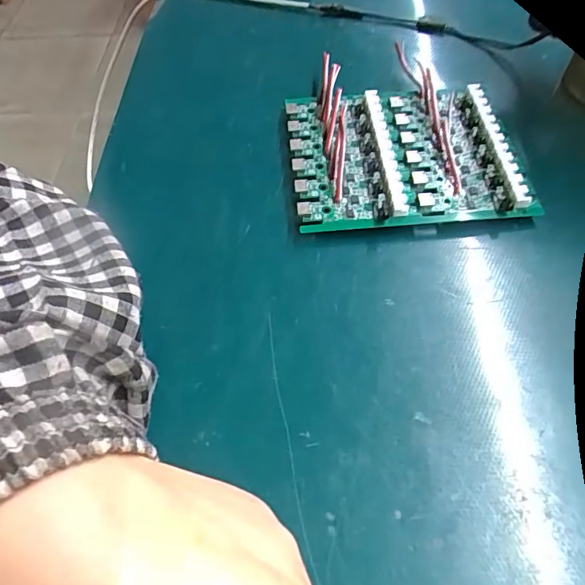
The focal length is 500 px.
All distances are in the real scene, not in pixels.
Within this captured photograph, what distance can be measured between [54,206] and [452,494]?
20.6cm

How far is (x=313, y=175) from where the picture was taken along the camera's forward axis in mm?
270

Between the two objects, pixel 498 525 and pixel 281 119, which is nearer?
pixel 498 525

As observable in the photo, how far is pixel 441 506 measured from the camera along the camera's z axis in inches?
7.44

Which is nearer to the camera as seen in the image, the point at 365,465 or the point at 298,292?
the point at 365,465

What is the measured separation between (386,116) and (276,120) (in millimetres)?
67

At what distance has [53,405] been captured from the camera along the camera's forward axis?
0.454 ft

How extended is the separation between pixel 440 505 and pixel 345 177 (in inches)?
6.49

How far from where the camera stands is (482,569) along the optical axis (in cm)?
17.7

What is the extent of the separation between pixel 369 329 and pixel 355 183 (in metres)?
0.084

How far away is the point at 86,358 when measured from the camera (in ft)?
0.545

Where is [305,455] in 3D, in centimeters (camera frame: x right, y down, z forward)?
(0.5, 6.6, 20.1)

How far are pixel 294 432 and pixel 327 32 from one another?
0.920 feet

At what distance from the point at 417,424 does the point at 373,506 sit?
38 mm

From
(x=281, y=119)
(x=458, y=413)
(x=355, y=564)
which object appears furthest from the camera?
(x=281, y=119)

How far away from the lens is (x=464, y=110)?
0.288 metres

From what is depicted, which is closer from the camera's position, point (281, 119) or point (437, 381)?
point (437, 381)

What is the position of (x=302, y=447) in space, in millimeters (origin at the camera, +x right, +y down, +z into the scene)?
(4, 63, 203)

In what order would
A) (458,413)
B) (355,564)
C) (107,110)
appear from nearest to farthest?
1. (355,564)
2. (458,413)
3. (107,110)

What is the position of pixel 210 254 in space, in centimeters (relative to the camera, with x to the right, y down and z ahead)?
(-4.3, -2.0, 25.7)

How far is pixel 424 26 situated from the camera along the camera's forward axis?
13.47 inches

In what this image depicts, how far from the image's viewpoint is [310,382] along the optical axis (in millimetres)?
217

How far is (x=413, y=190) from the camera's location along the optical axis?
26.1 centimetres
